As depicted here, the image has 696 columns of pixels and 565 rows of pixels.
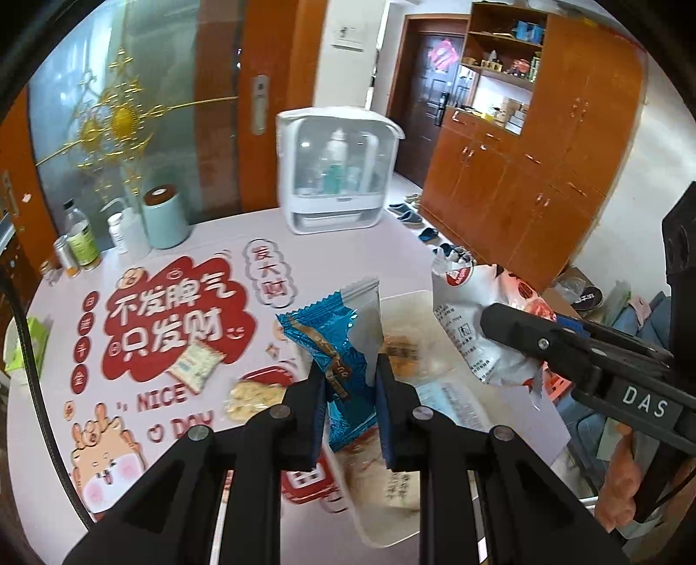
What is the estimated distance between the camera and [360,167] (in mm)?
552

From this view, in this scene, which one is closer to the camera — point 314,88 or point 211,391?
point 211,391

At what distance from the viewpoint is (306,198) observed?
541mm

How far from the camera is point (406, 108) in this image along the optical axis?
2.520m

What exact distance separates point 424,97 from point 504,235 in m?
1.864

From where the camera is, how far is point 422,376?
383 millimetres

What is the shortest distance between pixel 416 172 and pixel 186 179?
272.5cm

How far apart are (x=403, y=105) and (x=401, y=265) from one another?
2.958m

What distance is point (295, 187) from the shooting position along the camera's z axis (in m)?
0.527

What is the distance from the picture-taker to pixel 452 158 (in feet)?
5.804

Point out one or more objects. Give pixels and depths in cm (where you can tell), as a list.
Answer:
- round yellowish packet (255,398): 31.7 cm
- frosted glass door (122,109)
- white lidded organiser (337,170): 55.9 cm
- blue snack packet (337,348): 9.4 cm
- pale pink tablecloth (209,244): 56.6 cm
- small white packet (196,365): 35.6 cm

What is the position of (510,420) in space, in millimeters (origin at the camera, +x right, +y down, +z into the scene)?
(283, 217, 361)

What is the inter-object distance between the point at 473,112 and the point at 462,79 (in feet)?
2.479

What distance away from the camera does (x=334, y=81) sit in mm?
509

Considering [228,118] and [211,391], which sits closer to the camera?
[211,391]

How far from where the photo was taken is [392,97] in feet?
7.932

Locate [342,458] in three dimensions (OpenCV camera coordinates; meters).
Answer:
(-0.005, 0.208, 0.293)

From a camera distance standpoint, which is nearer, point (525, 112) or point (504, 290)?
point (504, 290)
